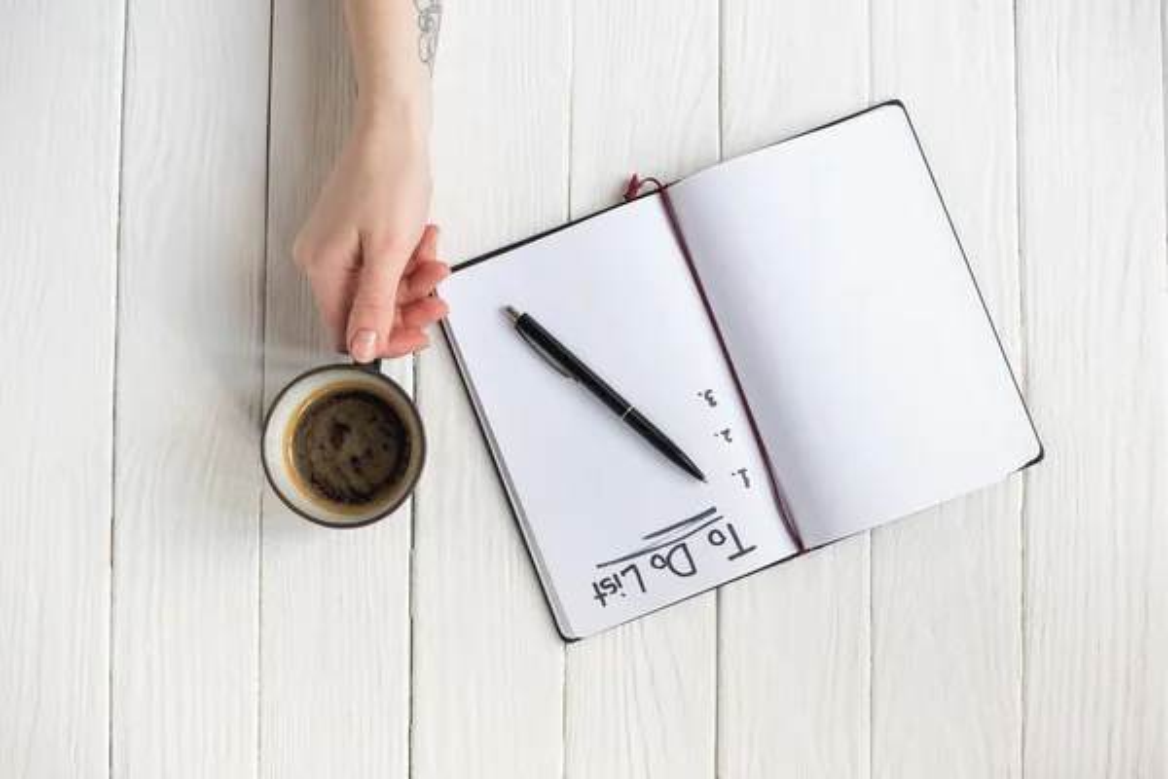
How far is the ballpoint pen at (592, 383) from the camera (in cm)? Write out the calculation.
Opposite edges: (503, 308), (703, 482)
Actual span parallel to the image plane ≈ 19.6 cm
Span in pixels = √((703 − 503)² + (482 − 308)²) = 265 px
Focal length ≈ 1020 px
Distance from the camera = focal length × actual span ÷ span in pixels = 1020 × 19.6 ÷ 265 = 75.4 cm
